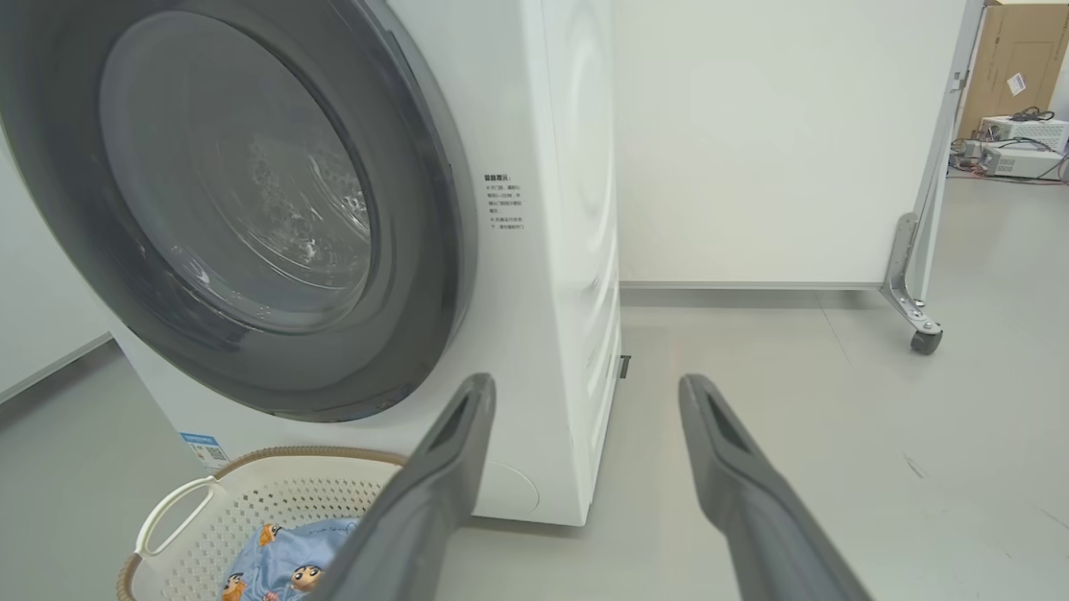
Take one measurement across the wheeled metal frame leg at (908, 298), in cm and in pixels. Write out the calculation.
True span ~ 24.5 cm
Edge pixels: (895, 234), (920, 352)
Apparent span = sqrt((920 - 895)**2 + (352 - 234)**2) = 121 px
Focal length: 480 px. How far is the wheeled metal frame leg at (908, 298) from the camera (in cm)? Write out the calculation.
Distance = focal length * true span / apparent span = 480 * 24.5 / 121 = 97.2 cm
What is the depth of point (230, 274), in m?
0.520
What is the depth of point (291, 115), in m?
0.410
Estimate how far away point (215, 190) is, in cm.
47.8
